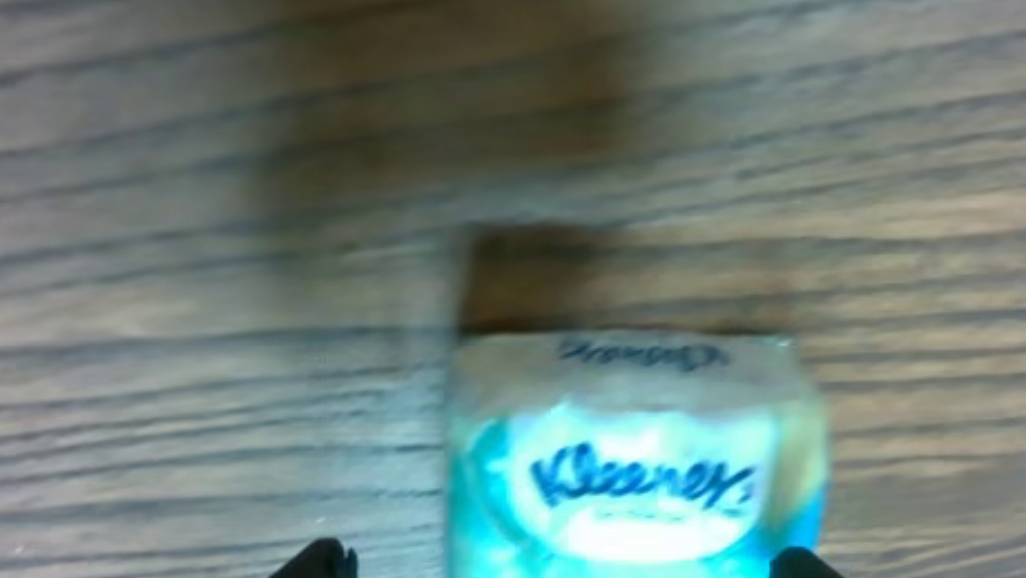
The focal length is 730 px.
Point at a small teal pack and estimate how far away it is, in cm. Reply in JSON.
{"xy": [639, 454], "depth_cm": 9.4}
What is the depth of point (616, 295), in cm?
11.3
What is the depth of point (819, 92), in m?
0.102
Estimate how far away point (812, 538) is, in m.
0.106
